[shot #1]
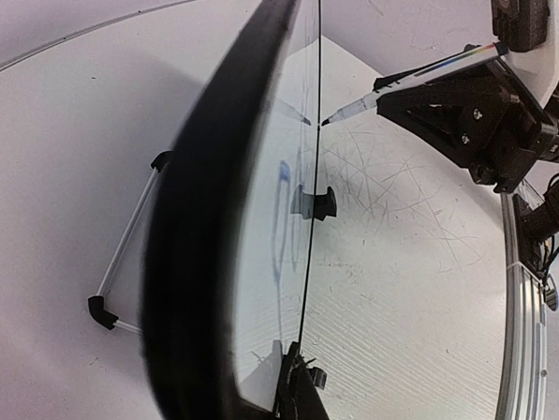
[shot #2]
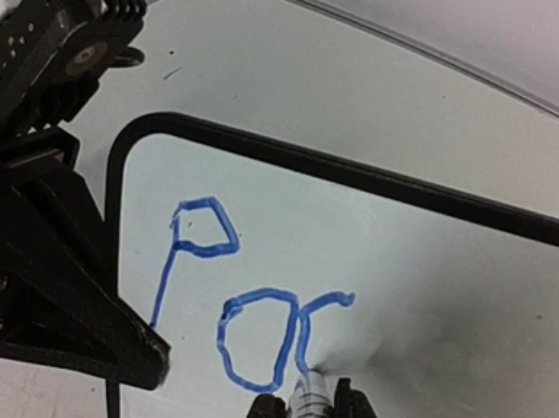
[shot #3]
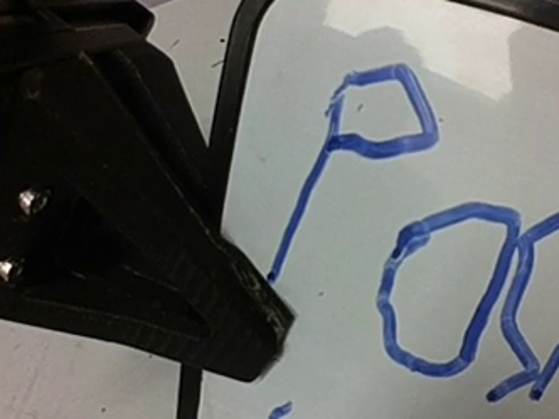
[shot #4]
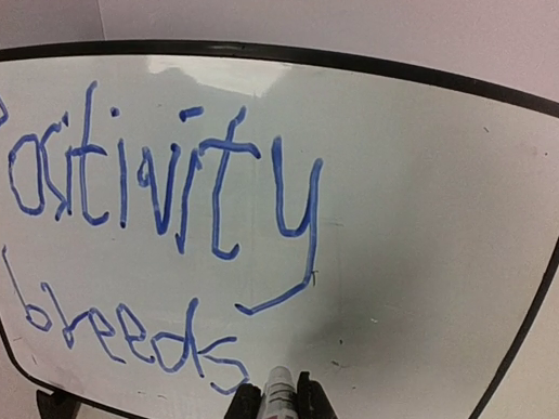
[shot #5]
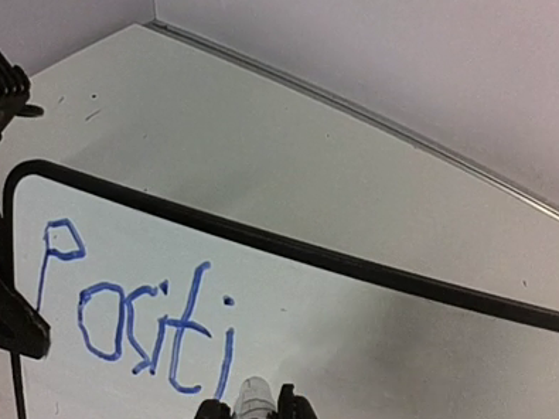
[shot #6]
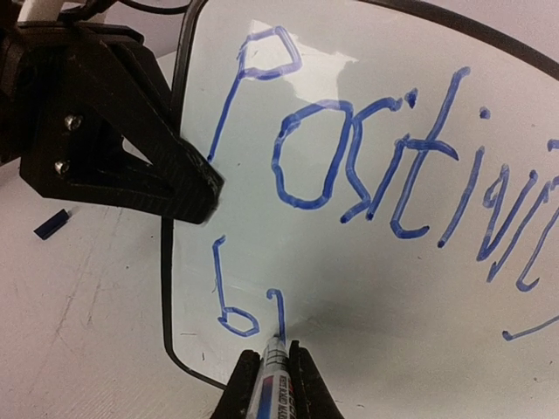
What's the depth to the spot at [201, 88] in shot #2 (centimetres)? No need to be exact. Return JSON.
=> {"result_cm": 48}
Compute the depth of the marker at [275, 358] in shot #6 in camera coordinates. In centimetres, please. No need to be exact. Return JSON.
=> {"result_cm": 9}
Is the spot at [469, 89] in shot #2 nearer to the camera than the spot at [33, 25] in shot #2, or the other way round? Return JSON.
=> {"result": "spot at [33, 25] in shot #2"}
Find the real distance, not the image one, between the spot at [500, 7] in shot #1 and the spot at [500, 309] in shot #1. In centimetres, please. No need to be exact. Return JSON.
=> {"result_cm": 38}
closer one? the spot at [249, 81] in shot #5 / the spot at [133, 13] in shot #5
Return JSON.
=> {"result": "spot at [249, 81] in shot #5"}
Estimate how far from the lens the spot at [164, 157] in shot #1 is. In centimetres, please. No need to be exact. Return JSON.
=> {"result_cm": 27}
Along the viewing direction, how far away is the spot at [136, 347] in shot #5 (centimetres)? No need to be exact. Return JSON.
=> {"result_cm": 19}
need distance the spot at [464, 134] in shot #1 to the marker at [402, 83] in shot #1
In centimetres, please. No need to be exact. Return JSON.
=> {"result_cm": 5}
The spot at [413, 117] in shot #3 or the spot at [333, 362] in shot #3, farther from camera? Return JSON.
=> {"result": "spot at [333, 362] in shot #3"}
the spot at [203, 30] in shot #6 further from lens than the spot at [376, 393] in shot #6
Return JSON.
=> {"result": false}
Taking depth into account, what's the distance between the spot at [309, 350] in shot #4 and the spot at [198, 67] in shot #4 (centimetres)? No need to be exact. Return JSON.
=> {"result_cm": 14}
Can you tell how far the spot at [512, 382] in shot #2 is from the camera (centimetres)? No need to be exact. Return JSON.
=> {"result_cm": 12}
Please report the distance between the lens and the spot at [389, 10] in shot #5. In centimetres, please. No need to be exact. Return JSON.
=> {"result_cm": 48}
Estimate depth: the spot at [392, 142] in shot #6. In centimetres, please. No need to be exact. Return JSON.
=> {"result_cm": 9}
